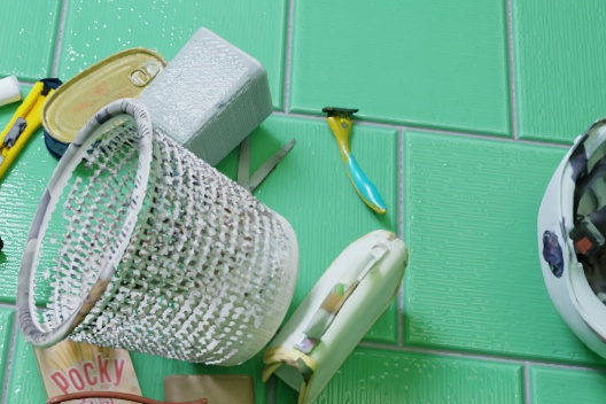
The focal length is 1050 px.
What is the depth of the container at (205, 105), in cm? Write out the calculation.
Edges: (248, 54), (172, 139)
True span parallel to the image plane ≈ 11.4 cm
Apparent span = sqrt((248 - 172)^2 + (139 - 54)^2) = 114 px
Distance = focal length * true span / apparent span = 1050 * 11.4 / 114 = 105.0 cm
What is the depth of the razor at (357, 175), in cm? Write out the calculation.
Edges: (338, 107), (381, 215)
True span parallel to the image plane ≈ 12.1 cm
Apparent span = sqrt((381 - 338)^2 + (215 - 107)^2) = 116 px
Distance = focal length * true span / apparent span = 1050 * 12.1 / 116 = 109.5 cm
